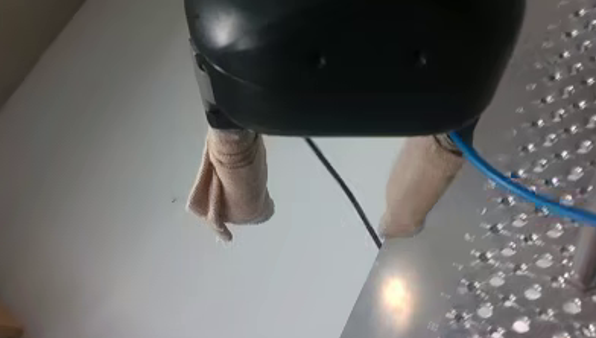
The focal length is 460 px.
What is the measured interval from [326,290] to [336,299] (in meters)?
0.033

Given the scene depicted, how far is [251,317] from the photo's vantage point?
1.086 metres

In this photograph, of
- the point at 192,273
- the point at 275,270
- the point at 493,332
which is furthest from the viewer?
the point at 192,273

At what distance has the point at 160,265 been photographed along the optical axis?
1.245 m

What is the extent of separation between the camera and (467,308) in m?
0.267

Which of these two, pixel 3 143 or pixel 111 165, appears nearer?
pixel 111 165

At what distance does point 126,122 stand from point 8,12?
0.784 meters

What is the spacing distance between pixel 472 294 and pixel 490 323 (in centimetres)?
1.8

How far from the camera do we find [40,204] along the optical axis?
157.4cm

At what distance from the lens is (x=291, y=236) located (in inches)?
45.13

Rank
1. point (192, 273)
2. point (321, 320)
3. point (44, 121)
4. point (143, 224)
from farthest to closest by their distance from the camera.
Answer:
point (44, 121)
point (143, 224)
point (192, 273)
point (321, 320)

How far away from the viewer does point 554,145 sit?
0.296 m

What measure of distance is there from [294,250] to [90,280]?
617mm

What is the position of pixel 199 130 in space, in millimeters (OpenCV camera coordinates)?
(-302, -119, 1428)

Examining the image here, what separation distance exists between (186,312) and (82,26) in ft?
4.902

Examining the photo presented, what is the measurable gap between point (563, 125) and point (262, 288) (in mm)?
906

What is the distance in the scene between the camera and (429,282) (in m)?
0.282

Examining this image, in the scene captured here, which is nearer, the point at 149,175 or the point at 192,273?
the point at 192,273

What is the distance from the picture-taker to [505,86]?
0.334 metres

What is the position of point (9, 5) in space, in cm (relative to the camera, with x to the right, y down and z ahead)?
(-114.4, -64.9, 186.3)

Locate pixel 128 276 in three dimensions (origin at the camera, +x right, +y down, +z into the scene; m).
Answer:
(-0.464, 0.294, 1.268)

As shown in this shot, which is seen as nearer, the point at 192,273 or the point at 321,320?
the point at 321,320

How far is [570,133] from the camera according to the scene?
0.297 m
